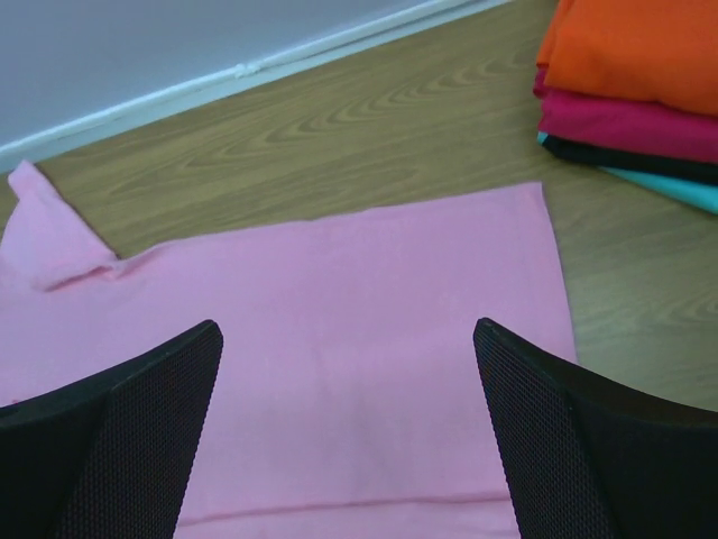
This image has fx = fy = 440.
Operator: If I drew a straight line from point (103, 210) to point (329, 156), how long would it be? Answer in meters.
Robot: about 0.260 meters
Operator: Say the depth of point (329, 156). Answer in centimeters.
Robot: about 40.9 centimeters
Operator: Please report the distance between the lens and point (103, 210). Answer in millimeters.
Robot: about 473 millimeters
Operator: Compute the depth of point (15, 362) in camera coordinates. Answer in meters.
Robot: about 0.459 meters
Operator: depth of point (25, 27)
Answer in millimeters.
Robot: about 393 millimeters
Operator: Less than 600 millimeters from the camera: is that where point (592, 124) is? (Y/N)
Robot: Y
